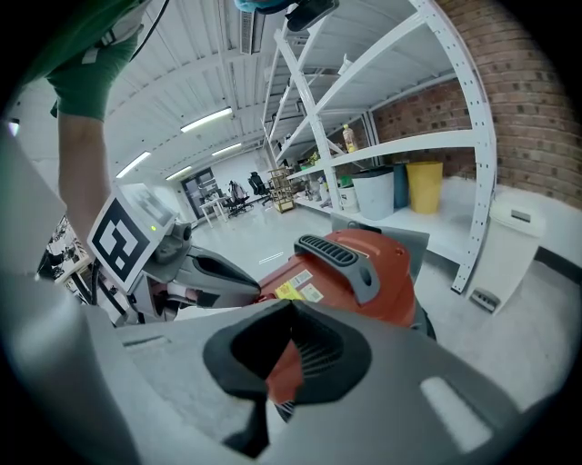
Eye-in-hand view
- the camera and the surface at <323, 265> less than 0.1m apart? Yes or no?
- no
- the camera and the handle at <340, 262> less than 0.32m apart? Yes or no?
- yes
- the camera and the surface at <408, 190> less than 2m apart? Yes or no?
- yes
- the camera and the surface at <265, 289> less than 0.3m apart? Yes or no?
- yes
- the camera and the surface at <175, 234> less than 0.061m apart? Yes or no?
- no
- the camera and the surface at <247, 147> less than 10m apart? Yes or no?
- yes
